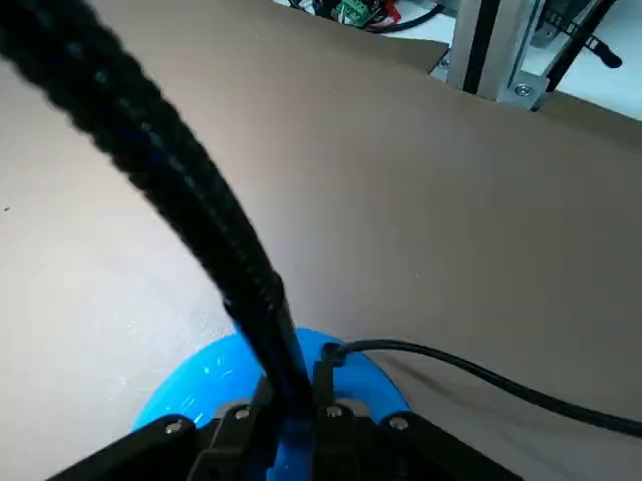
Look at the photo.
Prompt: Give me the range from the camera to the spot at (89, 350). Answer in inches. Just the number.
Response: 8.5

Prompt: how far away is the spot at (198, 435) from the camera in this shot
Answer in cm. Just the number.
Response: 10.6

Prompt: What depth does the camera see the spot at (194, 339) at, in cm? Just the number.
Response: 21.1

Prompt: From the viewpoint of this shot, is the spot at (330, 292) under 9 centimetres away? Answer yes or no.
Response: No

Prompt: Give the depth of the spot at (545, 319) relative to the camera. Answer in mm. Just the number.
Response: 192

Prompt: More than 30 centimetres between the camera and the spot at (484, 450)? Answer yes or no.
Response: No

